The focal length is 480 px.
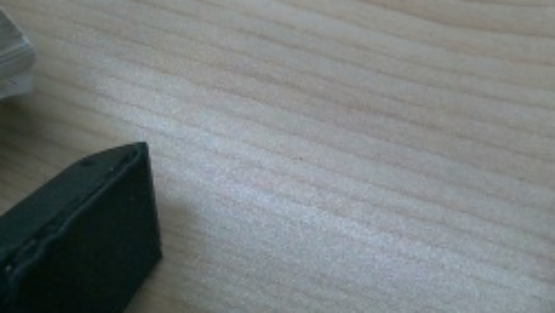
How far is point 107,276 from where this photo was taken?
0.246 ft

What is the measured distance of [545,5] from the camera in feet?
0.363

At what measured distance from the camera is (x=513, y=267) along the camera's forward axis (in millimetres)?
90

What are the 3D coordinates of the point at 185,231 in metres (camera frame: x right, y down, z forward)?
(-0.018, 0.015, 0.102)

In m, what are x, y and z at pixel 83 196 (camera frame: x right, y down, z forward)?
(-0.026, 0.005, 0.070)

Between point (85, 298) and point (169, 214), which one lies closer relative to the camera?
point (85, 298)

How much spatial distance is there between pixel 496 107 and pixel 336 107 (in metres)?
0.036

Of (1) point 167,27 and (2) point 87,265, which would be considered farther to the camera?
(1) point 167,27

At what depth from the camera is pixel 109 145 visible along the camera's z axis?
0.368ft

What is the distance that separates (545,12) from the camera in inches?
4.32

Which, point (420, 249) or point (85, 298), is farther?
point (420, 249)

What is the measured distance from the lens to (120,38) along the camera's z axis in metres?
0.123

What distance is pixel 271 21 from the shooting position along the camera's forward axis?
0.393ft

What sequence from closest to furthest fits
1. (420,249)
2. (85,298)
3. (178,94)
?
(85,298)
(420,249)
(178,94)

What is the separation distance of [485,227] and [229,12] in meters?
0.079

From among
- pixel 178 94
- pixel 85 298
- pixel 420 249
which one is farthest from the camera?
pixel 178 94

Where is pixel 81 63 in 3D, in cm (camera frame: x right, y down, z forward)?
(-4.6, -2.3, 12.2)

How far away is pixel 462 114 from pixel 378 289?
1.68 inches

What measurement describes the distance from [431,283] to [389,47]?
0.180 feet

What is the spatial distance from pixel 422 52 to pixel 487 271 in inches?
2.04

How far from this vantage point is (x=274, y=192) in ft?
0.337

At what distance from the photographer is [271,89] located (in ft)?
0.368

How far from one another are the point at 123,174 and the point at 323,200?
0.133 feet
